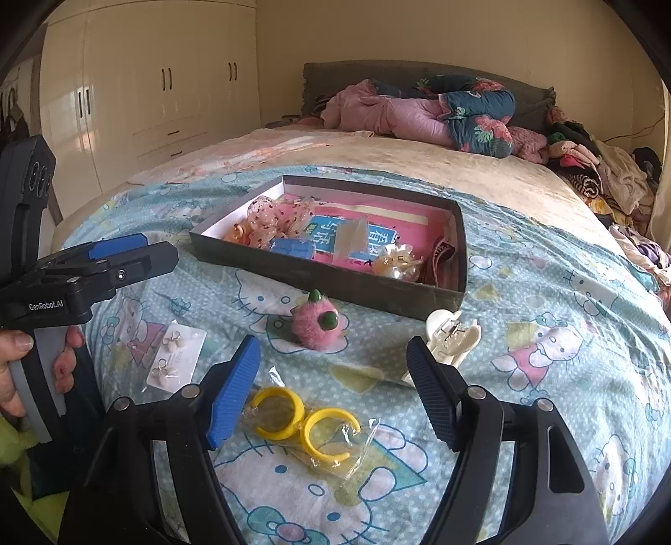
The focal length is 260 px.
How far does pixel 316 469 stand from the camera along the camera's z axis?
123 mm

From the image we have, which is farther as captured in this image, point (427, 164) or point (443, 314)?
point (427, 164)

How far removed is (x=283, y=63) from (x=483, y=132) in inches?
90.55

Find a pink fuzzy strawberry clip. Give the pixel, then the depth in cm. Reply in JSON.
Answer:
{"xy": [315, 322], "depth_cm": 18.0}

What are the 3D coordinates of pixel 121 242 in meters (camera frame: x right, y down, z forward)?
(-0.184, -0.028, 0.167)

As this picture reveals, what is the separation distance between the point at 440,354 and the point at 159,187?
708 mm

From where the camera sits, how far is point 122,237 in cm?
17.0

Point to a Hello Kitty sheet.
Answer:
(566, 302)

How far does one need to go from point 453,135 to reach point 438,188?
0.78 metres

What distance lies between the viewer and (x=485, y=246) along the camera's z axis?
0.996ft

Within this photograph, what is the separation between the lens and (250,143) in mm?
1136

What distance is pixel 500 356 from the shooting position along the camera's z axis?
6.50 inches

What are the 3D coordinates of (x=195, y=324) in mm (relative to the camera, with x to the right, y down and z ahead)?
(-127, 45, 211)

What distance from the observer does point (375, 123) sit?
1.17 metres

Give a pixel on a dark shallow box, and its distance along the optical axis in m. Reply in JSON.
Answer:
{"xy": [331, 282], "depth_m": 0.226}

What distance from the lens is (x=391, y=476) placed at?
0.12 meters

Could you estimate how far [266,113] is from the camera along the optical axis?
2490 mm

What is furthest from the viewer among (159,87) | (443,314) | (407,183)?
(159,87)

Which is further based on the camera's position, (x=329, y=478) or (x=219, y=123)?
(x=219, y=123)

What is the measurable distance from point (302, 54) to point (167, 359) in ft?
9.42
